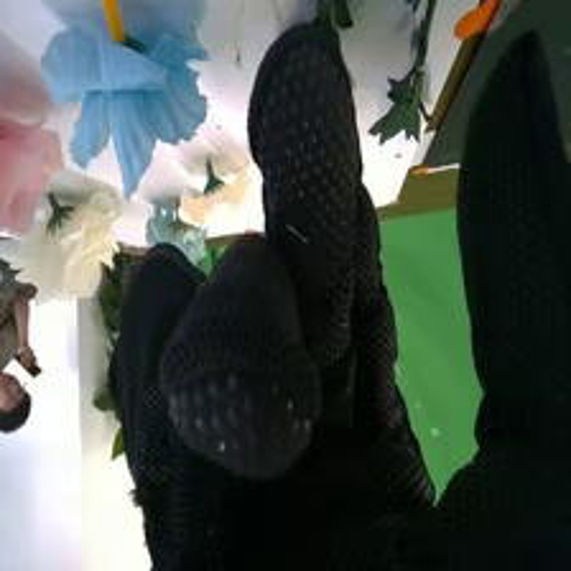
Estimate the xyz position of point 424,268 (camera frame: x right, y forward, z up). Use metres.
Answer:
(0.495, 1.043, 0.029)

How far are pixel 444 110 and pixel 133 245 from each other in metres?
0.314

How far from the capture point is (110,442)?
2636mm

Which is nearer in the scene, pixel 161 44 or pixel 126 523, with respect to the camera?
pixel 161 44

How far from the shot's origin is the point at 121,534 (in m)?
2.678

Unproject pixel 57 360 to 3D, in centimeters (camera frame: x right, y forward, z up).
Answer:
(-197.5, 244.1, -37.3)

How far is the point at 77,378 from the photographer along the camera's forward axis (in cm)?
242.0

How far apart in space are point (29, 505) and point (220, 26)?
131.84 inches

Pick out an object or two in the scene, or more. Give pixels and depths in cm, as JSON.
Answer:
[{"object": "blue flower", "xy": [128, 80], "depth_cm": 8.2}, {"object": "pink flower", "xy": [24, 166], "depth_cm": 10.7}]

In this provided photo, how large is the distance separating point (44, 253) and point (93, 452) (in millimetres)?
2908

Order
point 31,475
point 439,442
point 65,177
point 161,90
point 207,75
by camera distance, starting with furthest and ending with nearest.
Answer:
point 31,475 > point 439,442 > point 65,177 > point 207,75 > point 161,90

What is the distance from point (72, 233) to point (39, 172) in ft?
0.264

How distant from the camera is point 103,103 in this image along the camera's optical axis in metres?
0.089

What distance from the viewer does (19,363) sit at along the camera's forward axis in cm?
202.7

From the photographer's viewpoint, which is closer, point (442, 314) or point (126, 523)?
point (442, 314)

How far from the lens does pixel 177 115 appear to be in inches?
3.41

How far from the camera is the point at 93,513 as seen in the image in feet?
8.086

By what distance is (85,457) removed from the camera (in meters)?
2.431
